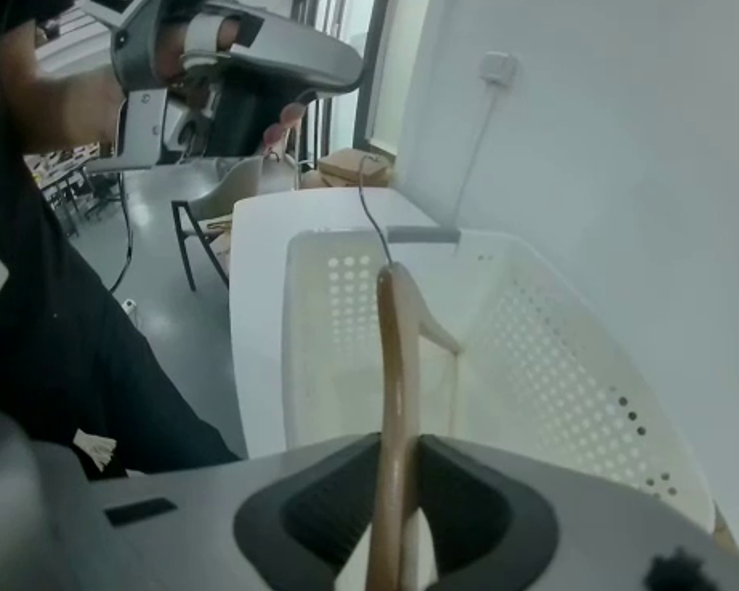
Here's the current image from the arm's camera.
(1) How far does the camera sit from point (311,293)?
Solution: 24.4 cm.
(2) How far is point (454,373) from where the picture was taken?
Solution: 35.9 cm.
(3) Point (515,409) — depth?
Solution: 26.0 cm.
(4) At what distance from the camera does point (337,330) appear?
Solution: 29.0 cm.
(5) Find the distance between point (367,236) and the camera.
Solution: 22.8 cm.
